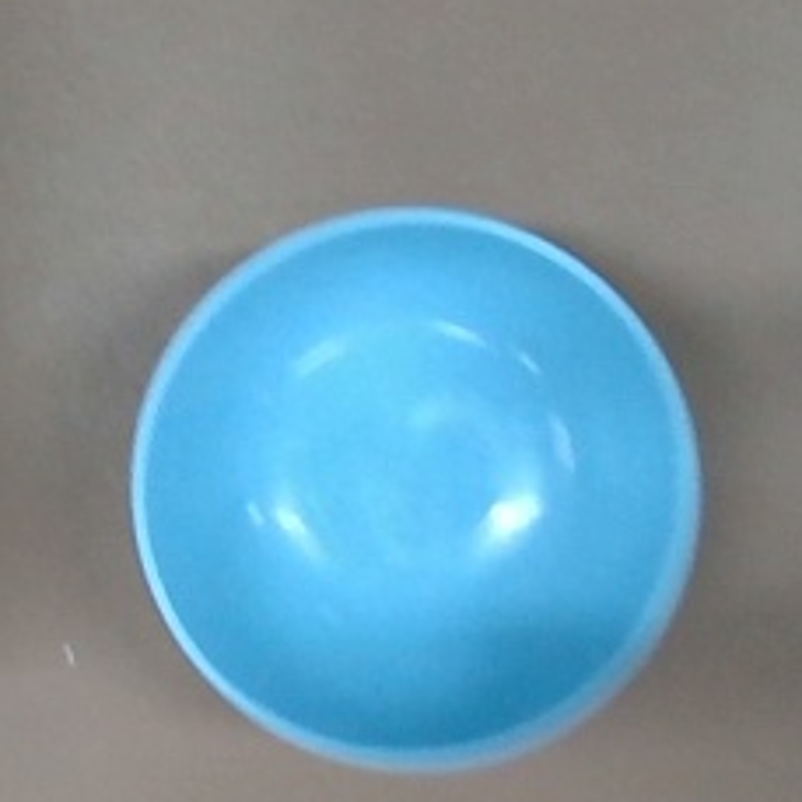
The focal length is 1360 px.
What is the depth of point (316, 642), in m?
0.36
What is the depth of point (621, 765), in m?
0.39
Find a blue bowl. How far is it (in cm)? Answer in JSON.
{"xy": [415, 460], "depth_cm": 35.6}
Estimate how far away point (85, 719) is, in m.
0.39
